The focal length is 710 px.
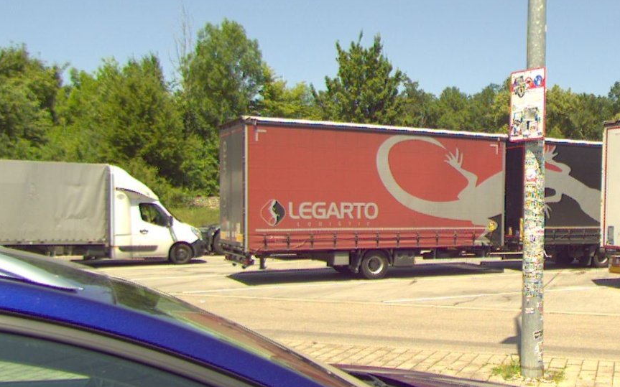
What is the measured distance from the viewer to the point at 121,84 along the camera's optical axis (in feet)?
133

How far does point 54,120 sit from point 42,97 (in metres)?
3.78

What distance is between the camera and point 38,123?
41.6 metres

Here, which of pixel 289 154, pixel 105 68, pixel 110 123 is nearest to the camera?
pixel 289 154

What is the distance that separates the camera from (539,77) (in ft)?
20.4

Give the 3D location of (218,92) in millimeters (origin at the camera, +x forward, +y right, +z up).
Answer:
(43174, -5099, 5575)

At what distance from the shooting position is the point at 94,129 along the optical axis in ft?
135

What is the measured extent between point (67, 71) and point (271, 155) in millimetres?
33862

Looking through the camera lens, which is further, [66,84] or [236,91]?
[66,84]

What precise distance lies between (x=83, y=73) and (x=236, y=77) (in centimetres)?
1111

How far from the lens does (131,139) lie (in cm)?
3961

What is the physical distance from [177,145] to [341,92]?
10841 millimetres

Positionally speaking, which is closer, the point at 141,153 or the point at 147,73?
the point at 141,153

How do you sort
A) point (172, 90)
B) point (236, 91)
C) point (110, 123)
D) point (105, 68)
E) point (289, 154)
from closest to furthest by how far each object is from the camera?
point (289, 154) < point (110, 123) < point (236, 91) < point (105, 68) < point (172, 90)

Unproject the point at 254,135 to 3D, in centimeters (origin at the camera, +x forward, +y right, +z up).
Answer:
(1791, -127, 135)

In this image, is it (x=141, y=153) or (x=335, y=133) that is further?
(x=141, y=153)

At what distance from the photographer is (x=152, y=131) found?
39.1 meters

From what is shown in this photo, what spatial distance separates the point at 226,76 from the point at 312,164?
24.8m

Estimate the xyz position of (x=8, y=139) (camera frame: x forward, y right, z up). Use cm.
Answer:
(4042, -1523, 257)

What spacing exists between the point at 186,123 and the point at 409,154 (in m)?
29.3

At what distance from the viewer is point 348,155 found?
18.8 metres

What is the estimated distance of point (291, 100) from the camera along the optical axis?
44.1 m

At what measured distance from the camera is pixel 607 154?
16.6 meters
